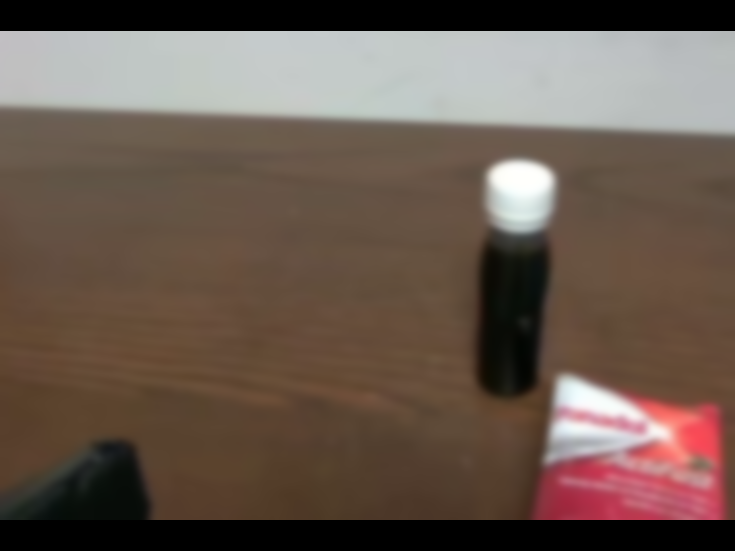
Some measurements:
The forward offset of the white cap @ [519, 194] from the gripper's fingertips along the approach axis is 0.19 m.
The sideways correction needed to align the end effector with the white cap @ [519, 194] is 0.03 m to the right.
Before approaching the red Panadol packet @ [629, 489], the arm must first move 0.07 m to the right and 0.12 m down.
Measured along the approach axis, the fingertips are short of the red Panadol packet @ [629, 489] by 0.11 m.
